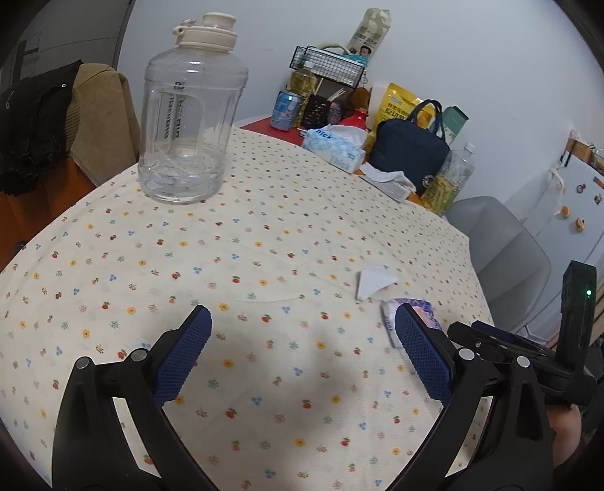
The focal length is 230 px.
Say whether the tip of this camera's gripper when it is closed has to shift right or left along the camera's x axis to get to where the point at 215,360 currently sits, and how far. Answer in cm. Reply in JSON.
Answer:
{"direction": "left", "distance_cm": 6.3}

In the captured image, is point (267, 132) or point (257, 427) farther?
point (267, 132)

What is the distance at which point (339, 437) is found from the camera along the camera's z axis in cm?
12.7

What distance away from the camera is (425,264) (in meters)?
0.347

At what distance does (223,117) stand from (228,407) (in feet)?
0.898

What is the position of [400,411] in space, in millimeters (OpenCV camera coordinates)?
(90, 153, 155)

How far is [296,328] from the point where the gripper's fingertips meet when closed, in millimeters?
73

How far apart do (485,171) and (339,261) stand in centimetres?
104.0

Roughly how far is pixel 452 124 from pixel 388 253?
0.763 metres

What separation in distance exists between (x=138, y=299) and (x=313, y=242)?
205mm

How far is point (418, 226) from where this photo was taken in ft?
1.491

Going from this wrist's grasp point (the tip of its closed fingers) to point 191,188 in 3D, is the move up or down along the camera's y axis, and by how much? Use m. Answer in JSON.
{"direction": "up", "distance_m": 0.099}

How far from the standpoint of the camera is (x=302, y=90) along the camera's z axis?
0.607 metres

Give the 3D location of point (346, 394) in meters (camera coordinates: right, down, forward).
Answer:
(0.036, 0.124, 0.158)

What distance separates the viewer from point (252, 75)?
2.623 feet

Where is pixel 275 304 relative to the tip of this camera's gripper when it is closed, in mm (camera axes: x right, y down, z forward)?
(-23, 22, 71)

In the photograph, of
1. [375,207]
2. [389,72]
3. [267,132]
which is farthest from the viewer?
[389,72]

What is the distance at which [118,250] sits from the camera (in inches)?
6.78

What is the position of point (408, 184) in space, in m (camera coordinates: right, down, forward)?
(0.307, -0.165, 0.606)

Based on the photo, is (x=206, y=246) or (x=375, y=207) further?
(x=375, y=207)

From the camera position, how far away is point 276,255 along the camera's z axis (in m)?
0.247

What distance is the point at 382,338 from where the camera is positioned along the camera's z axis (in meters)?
0.212

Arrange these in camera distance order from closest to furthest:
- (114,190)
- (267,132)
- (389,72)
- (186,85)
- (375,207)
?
1. (186,85)
2. (114,190)
3. (375,207)
4. (267,132)
5. (389,72)

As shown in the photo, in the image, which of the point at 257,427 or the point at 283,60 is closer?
the point at 257,427

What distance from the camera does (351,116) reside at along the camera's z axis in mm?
575

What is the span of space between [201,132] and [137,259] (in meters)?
0.147

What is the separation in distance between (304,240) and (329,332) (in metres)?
0.121
